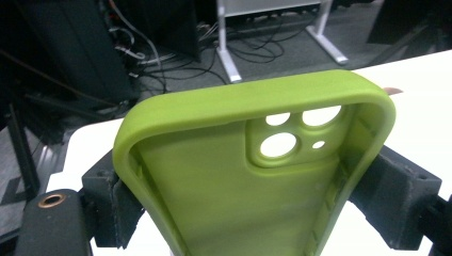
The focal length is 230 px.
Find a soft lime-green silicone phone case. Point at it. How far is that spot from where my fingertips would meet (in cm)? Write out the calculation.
Where the fingertips would meet: pixel (245, 143), depth: about 11.4 cm
Soft lime-green silicone phone case: pixel (251, 176), depth: about 8.3 cm
Forward = object depth - fingertip depth = 8.3 - 11.4 = -3.1 cm
Right of the fingertips: about -0.1 cm
Down from the fingertips: about 1.0 cm
Total distance = sqrt(forward^2 + right^2 + down^2) = sqrt((-3.1)^2 + (-0.1)^2 + 1.0^2) = 3.3 cm
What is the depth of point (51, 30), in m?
0.954
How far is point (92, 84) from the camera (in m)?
1.168
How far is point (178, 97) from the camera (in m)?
0.062
